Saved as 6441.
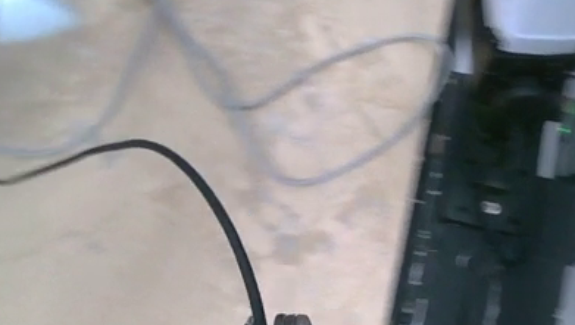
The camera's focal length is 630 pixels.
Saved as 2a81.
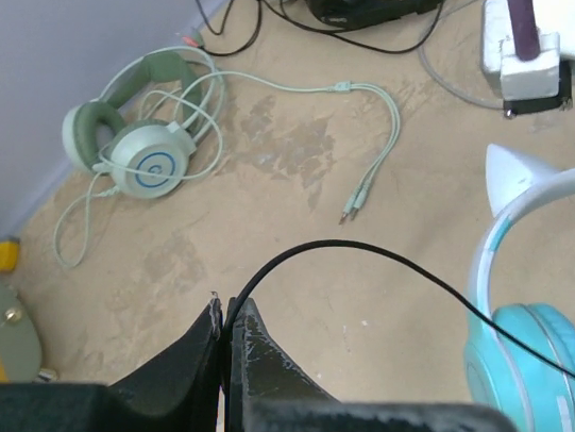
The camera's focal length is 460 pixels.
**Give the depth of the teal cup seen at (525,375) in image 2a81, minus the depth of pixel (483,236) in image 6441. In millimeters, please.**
-236 mm

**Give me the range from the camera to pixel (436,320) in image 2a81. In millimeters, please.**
449 mm

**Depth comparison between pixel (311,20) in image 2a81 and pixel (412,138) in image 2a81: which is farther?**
pixel (311,20) in image 2a81

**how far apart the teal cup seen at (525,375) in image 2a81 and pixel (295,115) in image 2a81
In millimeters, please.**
410 mm

